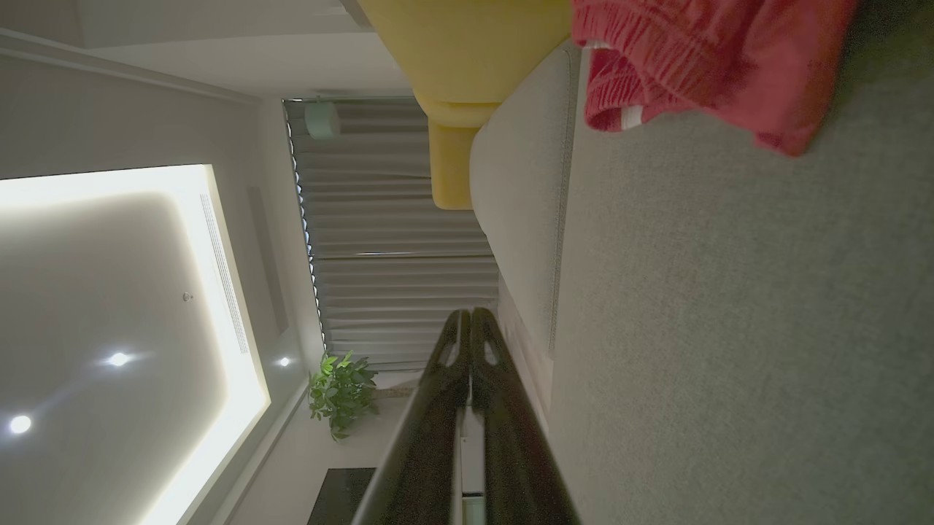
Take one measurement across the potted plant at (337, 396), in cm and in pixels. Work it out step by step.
Actual size ≈ 58.9 cm
Opposite edges: (308, 400), (372, 393)
Size in the image = √((372 - 308)² + (400 - 393)²) = 64 px
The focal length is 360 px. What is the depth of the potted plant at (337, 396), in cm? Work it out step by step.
Depth = focal length × actual size / size in the image = 360 × 58.9 / 64 = 331.3 cm
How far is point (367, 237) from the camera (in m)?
3.75
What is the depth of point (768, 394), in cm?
13.6
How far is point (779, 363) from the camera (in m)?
0.13
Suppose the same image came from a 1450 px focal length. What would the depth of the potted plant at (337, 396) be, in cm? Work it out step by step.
Depth = focal length × actual size / size in the image = 1450 × 58.9 / 64 = 1334.5 cm
